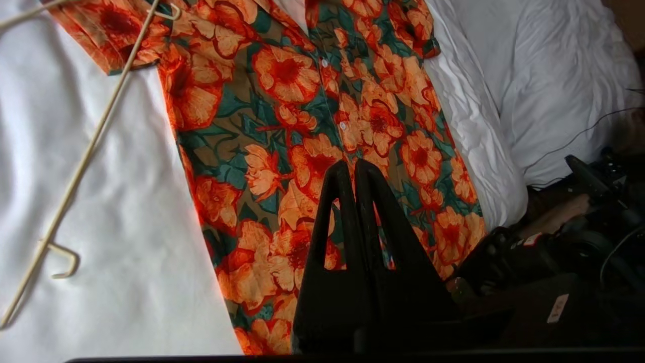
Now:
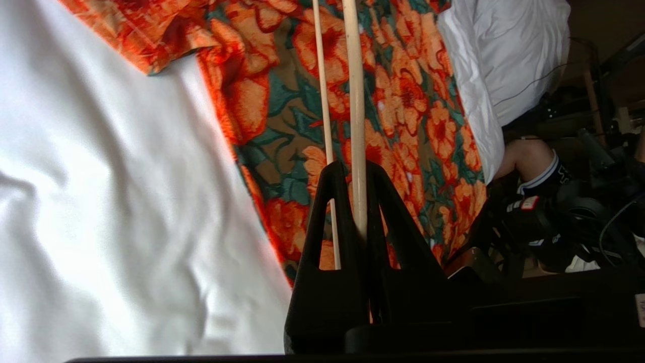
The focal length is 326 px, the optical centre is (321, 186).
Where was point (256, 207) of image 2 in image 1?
[187, 178]
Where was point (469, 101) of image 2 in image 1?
[468, 137]
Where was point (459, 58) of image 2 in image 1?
[454, 97]
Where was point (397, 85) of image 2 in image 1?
[366, 112]
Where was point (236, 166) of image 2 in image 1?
[176, 145]
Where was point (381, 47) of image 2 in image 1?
[349, 79]
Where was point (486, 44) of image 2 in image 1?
[526, 97]
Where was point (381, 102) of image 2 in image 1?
[343, 122]
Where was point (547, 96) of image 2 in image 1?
[610, 152]
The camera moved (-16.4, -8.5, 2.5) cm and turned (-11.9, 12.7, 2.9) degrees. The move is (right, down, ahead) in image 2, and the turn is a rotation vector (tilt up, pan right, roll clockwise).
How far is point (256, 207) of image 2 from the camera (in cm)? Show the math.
In image 1: (187, 178)
Lens distortion: small
Without the rotation = (187, 178) rotated by (11.9, -12.7, -2.9) degrees = (85, 113)
Parallax in x = 85 - 256 = -171 px
Pixels from centre = 85 - 321 = -236 px
Depth = (focal length · move right - pixels from centre · move ahead) / parallax = (326 · (-16.4) - (-236) · 2.5) / (-171) = (-5346.4 - (-590)) / (-171) = -4756.4 / (-171) = 27.8 cm
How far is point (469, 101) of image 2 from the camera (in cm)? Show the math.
In image 1: (468, 137)
Lens distortion: small
Without the rotation = (468, 137) rotated by (11.9, -12.7, -2.9) degrees = (389, 65)
Parallax in x = 389 - 469 = -80 px
Pixels from centre = 389 - 321 = 68 px
Depth = (focal length · move right - pixels from centre · move ahead) / parallax = (326 · (-16.4) - 68 · 2.5) / (-80) = (-5346.4 - 170) / (-80) = -5516.4 / (-80) = 69.0 cm
